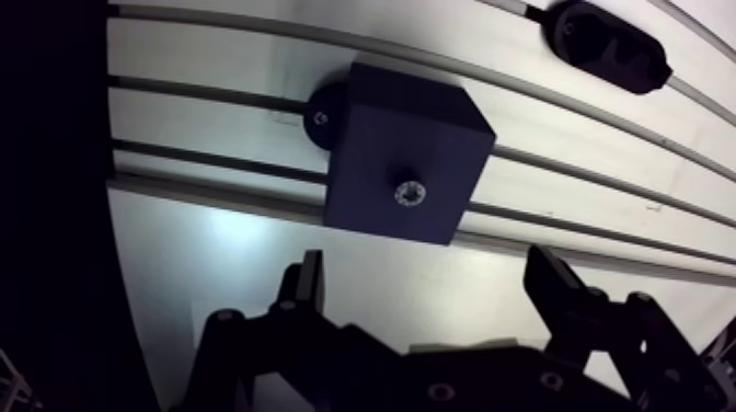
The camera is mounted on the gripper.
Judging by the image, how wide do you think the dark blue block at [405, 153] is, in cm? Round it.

approx. 8 centimeters

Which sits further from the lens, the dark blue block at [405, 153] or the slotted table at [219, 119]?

the slotted table

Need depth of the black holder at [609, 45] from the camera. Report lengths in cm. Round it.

approx. 20 centimeters

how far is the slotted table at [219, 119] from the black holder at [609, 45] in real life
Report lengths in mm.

approx. 251 millimeters

